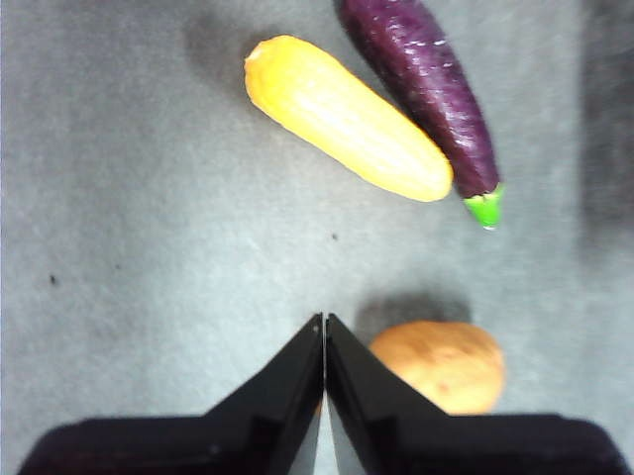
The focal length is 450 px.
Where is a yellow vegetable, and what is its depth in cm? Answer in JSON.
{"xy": [300, 86], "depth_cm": 21.5}
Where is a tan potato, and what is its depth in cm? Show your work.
Pixel: (450, 360)
Edges: (402, 324), (498, 396)
Apparent span = √((498 − 402)² + (396 − 324)²) = 120 px
Physical span ≈ 6.9 cm
Distance = focal length × physical span / apparent span = 450 × 6.9 / 120 = 25.9 cm
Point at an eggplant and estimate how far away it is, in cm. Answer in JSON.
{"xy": [397, 35], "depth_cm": 23.5}
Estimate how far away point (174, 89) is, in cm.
22.9
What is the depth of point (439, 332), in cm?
26.8
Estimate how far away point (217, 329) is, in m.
0.250
